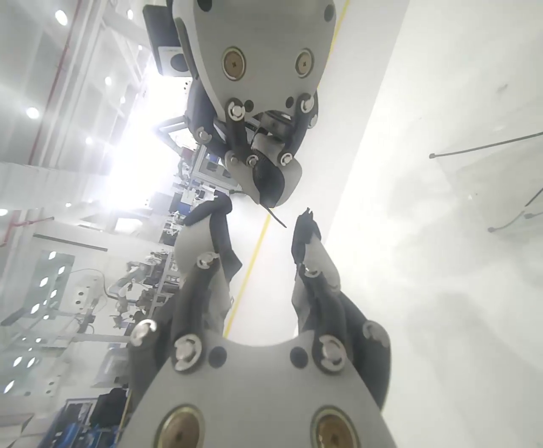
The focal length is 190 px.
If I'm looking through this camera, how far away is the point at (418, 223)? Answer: 24.8 cm.
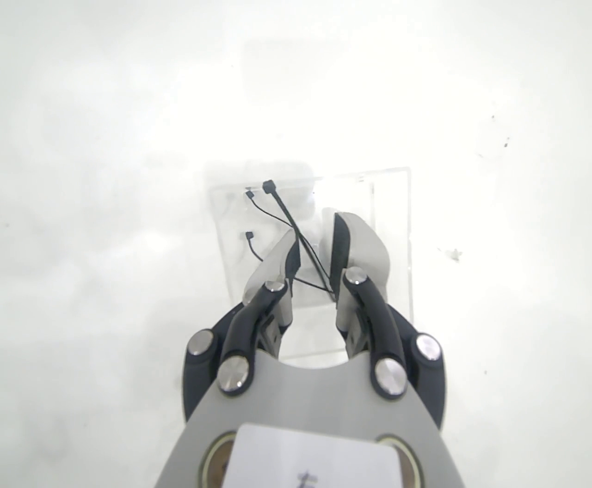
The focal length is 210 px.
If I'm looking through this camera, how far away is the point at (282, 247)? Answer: 10.8 cm.
